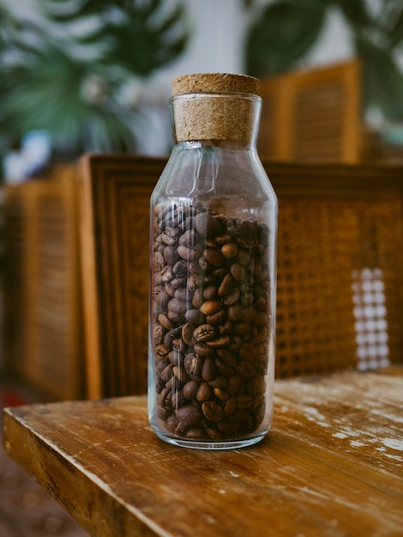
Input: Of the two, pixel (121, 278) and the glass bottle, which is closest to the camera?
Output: the glass bottle
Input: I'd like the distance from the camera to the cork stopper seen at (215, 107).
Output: 0.607 m
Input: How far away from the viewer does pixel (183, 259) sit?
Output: 0.596 m
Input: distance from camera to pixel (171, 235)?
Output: 0.602 m
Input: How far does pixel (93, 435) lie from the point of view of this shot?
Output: 0.619 m
